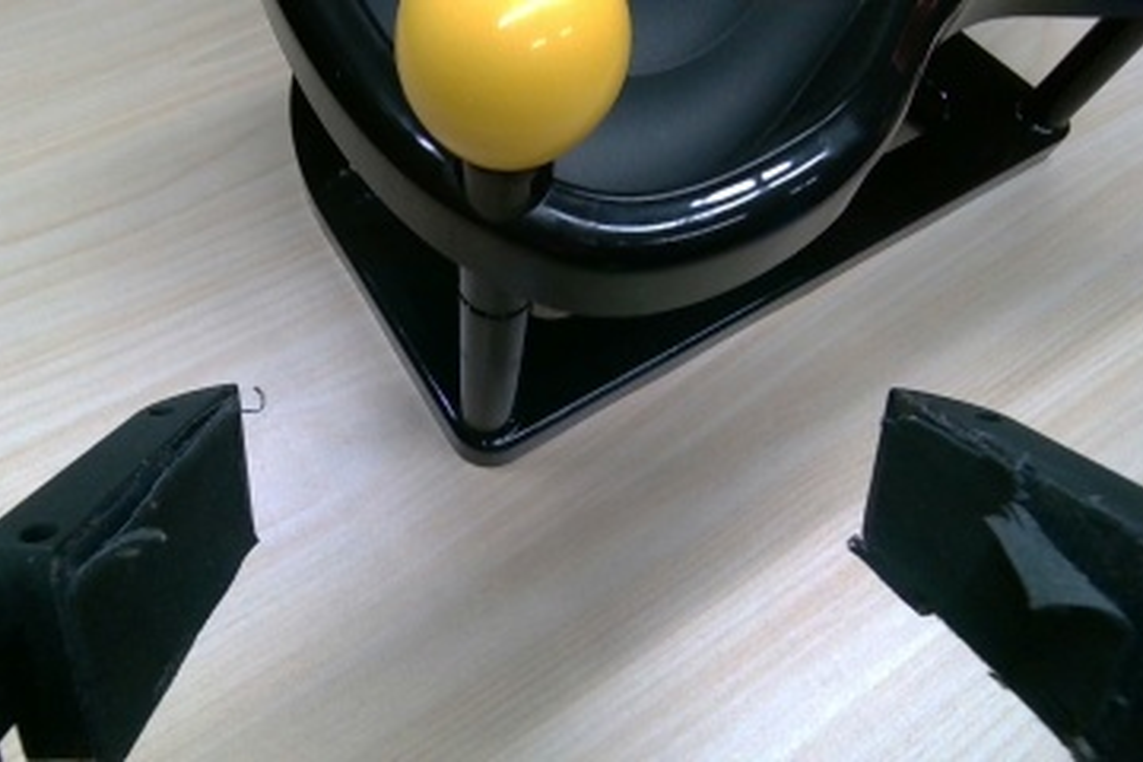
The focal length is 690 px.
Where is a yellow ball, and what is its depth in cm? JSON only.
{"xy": [512, 65], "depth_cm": 8.7}
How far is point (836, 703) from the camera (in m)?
0.182
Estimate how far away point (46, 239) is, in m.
0.240
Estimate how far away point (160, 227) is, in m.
0.243
